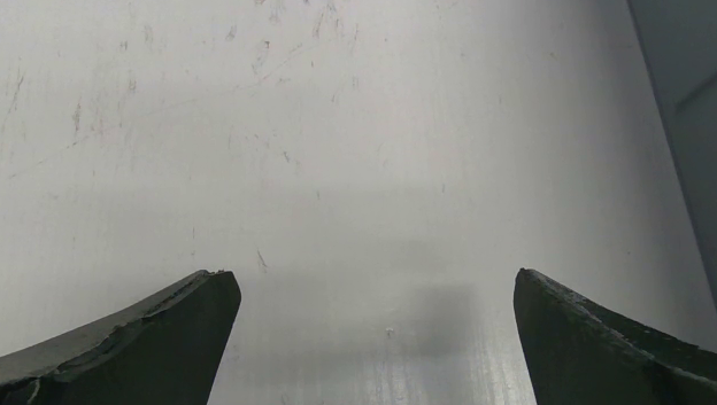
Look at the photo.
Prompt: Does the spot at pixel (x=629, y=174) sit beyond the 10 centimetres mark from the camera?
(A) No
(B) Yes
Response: (B)

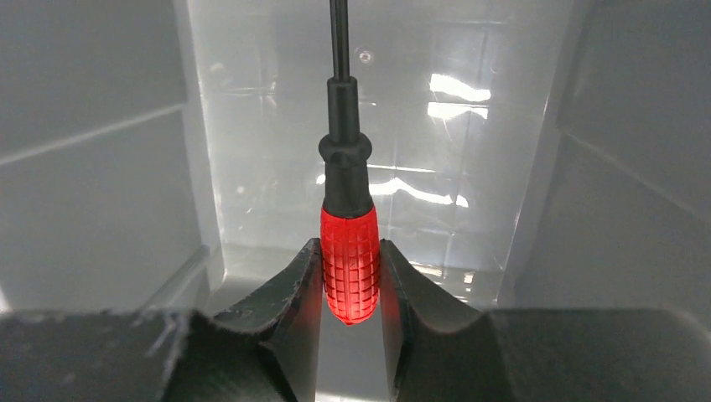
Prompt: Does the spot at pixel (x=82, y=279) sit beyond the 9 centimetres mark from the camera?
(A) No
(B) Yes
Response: (B)

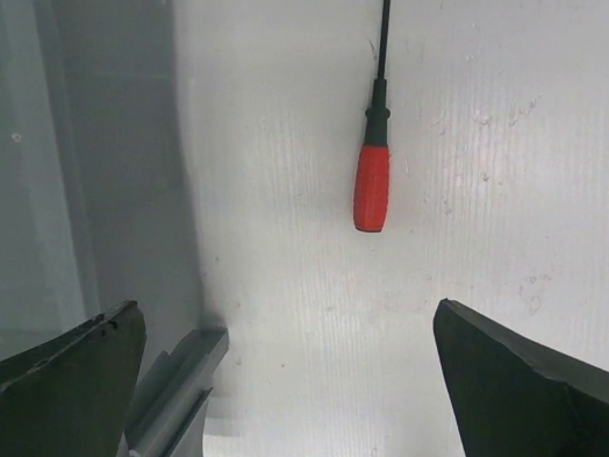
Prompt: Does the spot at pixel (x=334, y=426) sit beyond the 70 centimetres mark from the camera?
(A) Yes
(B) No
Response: (B)

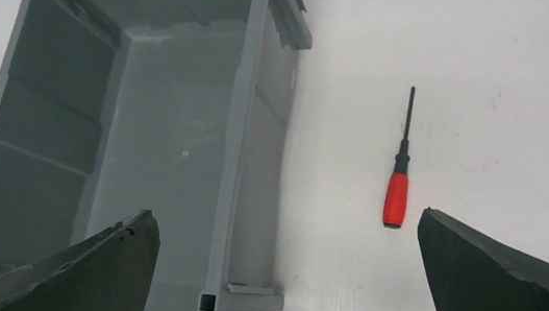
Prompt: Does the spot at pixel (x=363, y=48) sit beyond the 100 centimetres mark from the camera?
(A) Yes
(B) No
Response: (B)

